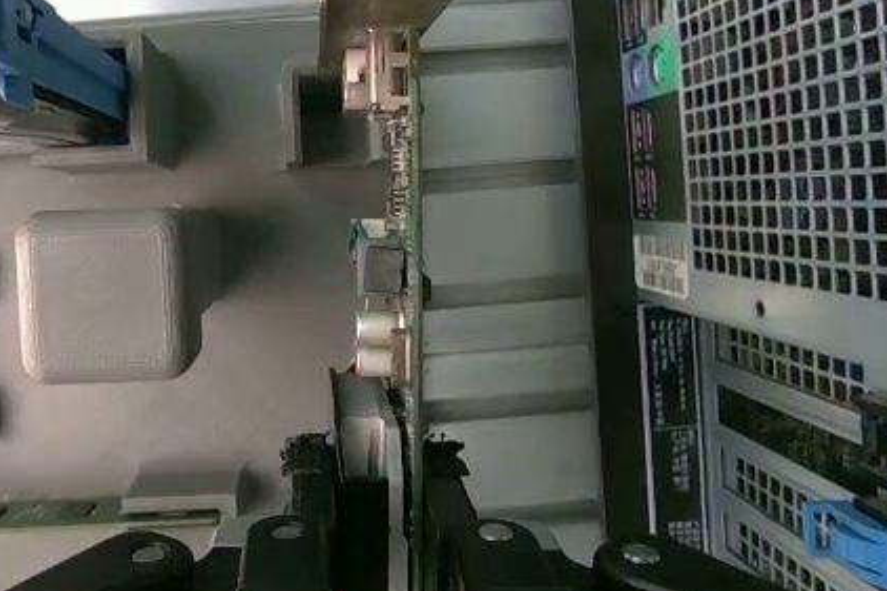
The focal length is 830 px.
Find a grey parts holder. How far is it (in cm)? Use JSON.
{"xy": [116, 287], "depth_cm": 13.6}
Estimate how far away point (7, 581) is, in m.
0.278
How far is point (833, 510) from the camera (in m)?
0.162
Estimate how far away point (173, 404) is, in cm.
27.9
